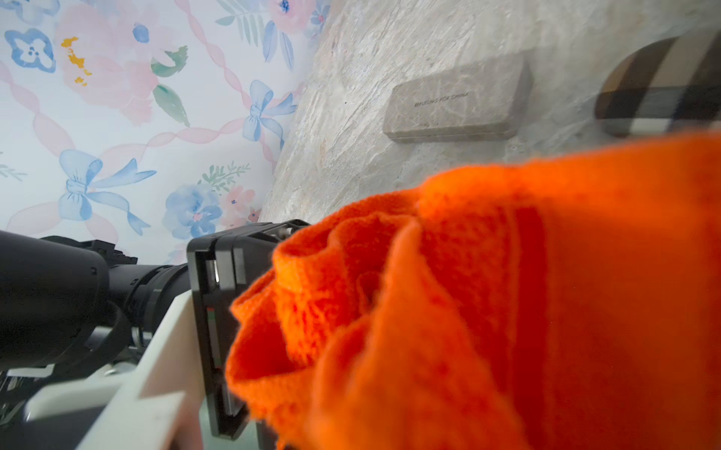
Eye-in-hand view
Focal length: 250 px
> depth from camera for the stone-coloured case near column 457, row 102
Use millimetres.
The depth of the stone-coloured case near column 457, row 102 is 277 mm.
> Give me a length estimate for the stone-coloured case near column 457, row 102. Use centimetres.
The actual length of the stone-coloured case near column 457, row 102 is close to 16.4 cm.
